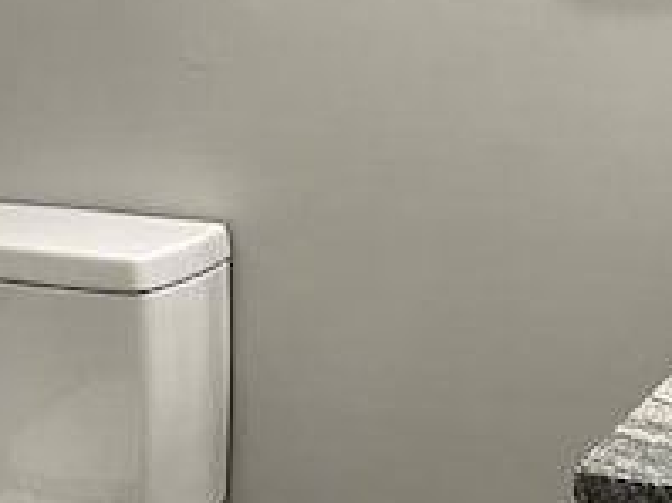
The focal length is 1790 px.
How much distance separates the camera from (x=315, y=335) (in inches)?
87.1

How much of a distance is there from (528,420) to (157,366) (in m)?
0.45

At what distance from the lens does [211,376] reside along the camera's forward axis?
2.24 m

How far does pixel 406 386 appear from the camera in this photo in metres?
2.17

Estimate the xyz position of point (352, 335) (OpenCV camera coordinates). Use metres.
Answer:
(0.02, 0.10, 2.18)

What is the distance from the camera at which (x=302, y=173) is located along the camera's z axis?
7.10ft

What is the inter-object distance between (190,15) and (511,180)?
457 millimetres

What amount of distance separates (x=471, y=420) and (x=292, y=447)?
0.86 ft

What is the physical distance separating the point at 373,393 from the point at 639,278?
0.38 metres

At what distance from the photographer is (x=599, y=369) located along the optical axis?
2.04m

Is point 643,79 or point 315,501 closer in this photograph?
point 643,79

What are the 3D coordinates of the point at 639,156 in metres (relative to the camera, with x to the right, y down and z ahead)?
(0.33, -0.10, 1.95)

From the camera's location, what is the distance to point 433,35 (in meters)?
2.03

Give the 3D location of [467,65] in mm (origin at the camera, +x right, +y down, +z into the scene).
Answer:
(148, -209, 2021)

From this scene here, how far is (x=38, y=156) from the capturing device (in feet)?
7.73

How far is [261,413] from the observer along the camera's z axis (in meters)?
2.29

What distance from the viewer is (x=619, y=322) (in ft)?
6.61

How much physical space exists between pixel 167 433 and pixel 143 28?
19.9 inches

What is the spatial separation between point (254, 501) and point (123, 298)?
1.20 feet
